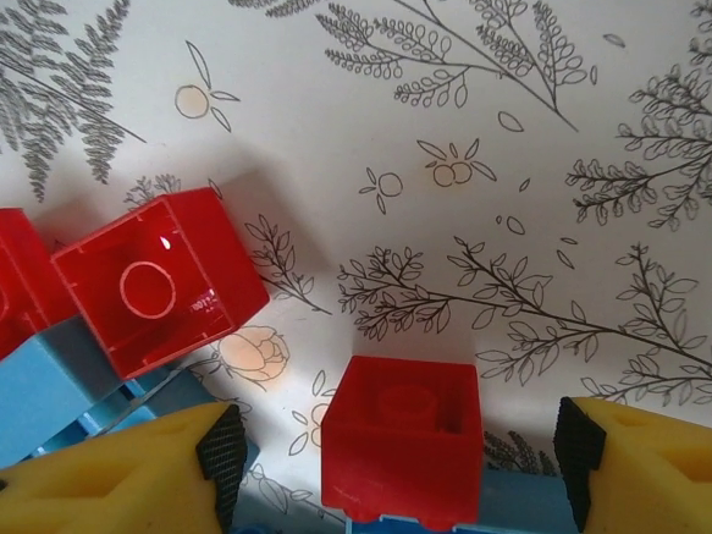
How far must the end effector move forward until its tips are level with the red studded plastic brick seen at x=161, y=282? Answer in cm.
approx. 2.4 cm
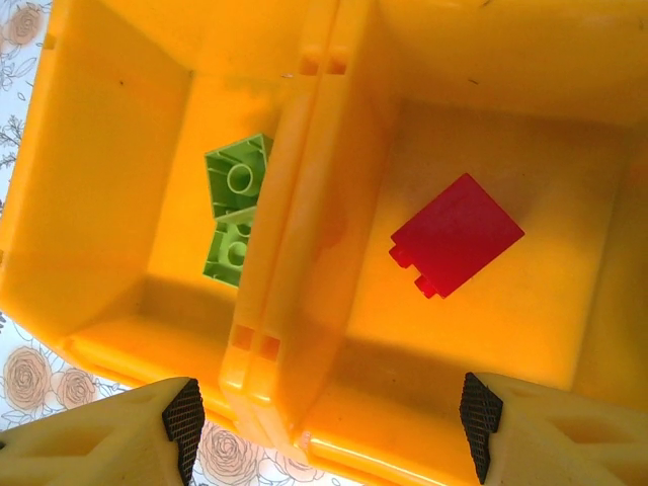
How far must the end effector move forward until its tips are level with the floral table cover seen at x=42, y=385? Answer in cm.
approx. 11.7 cm
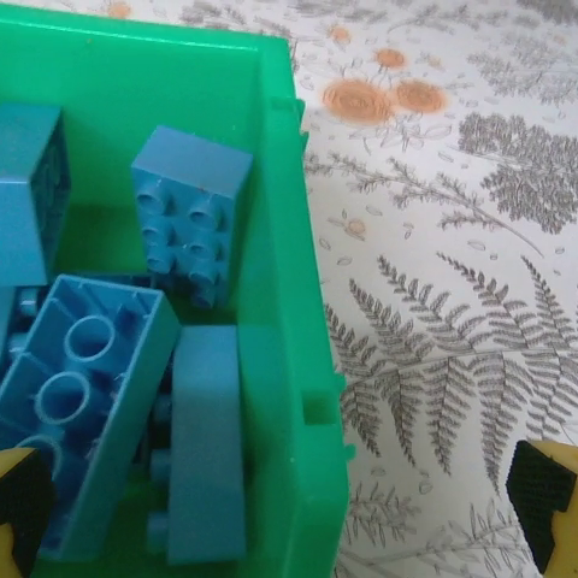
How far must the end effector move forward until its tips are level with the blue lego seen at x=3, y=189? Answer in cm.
approx. 4.8 cm
